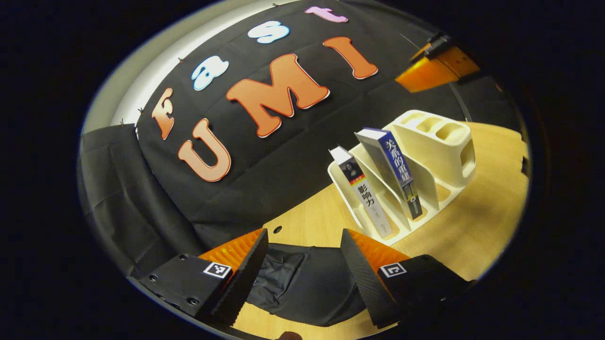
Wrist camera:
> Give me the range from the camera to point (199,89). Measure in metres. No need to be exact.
Close to 0.52 m.
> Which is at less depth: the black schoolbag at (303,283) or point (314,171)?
The black schoolbag at (303,283) is closest.
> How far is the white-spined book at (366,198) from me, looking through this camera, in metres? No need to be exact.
Looks like 0.25 m.
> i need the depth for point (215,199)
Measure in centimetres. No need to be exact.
It's 76 cm away.
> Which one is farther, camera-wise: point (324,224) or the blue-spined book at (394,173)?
Point (324,224) is deeper.
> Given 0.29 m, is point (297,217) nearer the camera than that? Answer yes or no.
no
